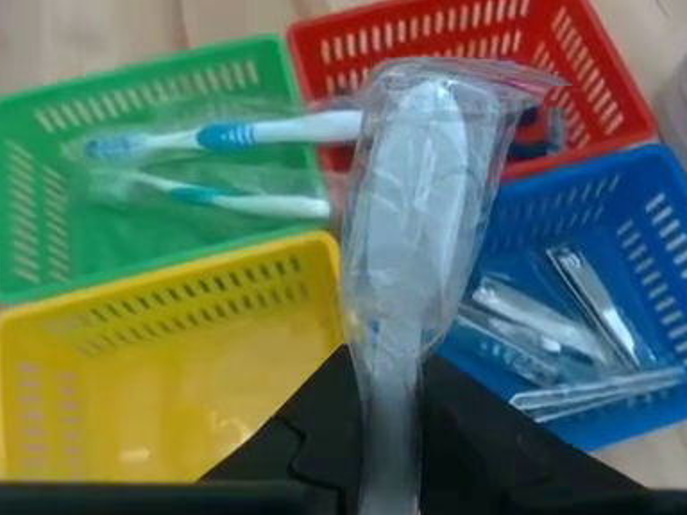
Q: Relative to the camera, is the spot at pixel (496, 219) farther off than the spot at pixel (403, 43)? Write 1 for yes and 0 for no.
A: 0
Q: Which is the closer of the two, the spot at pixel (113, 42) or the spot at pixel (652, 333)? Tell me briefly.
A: That's the spot at pixel (652, 333).
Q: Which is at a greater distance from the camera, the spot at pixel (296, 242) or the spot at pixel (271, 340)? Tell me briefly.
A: The spot at pixel (271, 340) is further.
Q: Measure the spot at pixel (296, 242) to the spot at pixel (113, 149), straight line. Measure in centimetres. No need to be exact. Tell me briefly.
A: Best guess: 12 centimetres.
